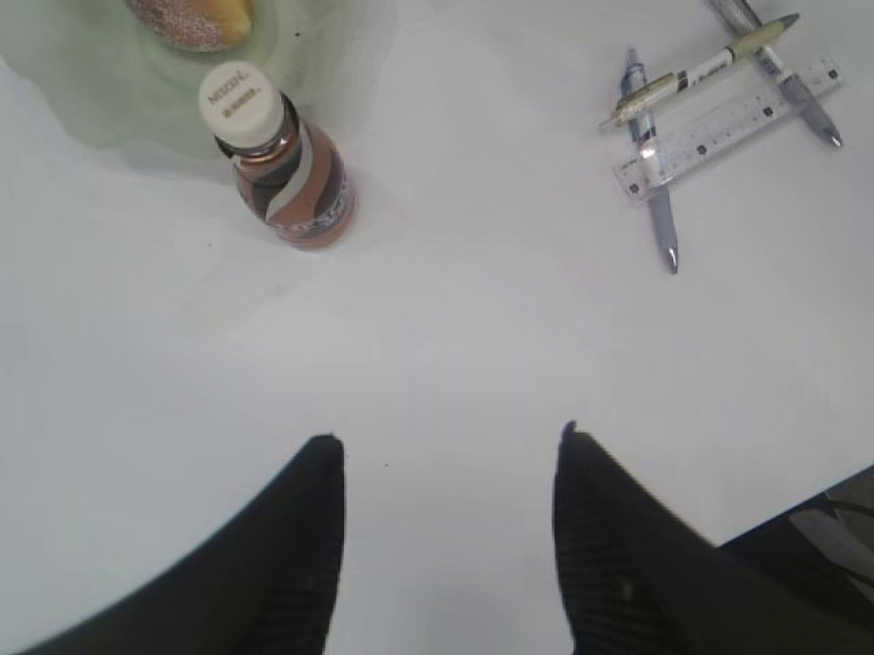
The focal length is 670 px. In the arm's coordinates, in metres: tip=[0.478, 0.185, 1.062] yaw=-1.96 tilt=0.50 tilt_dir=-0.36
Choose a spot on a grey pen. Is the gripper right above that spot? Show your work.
Grey pen: pixel (787, 82)
Where the gripper would land: (450, 418)
Offset right in the picture ~ 0.214 m
Offset up in the picture ~ 0.216 m
Picture right, in the arm's axes = (cos(yaw), sin(yaw)) = (cos(-1.96), sin(-1.96)) = (-0.379, -0.925)
Picture up, in the arm's axes = (-sin(yaw), cos(yaw)) = (0.925, -0.379)
Move = offset right * picture right + offset up * picture up = 0.214 * (-0.379, -0.925) + 0.216 * (0.925, -0.379) = (0.119, -0.280) m
Target = tip + move = (0.478, 0.185) + (0.119, -0.280) = (0.597, -0.095) m
Length of the move = sqrt(0.119**2 + (-0.280)**2) = 0.304 m
Lined up (within 0.02 m)? 0.304 >= 0.02, so no
